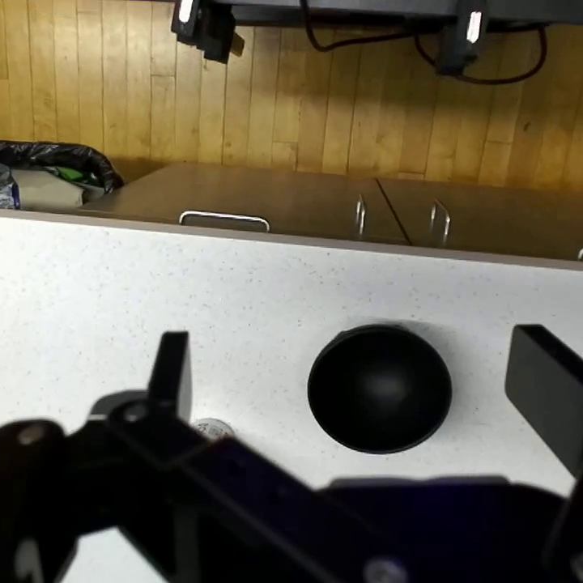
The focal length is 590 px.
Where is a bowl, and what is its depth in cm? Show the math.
Position in the image: (379, 389)
Opposite edges: (308, 389), (451, 389)
Span in pixels = 451 − 308 = 143 px
Real span ≈ 12.4 cm
Distance = focal length × real span / span in pixels = 590 × 12.4 / 143 = 51.2 cm
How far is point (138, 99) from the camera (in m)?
1.408
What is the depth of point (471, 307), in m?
0.541
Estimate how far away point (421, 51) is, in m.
1.234
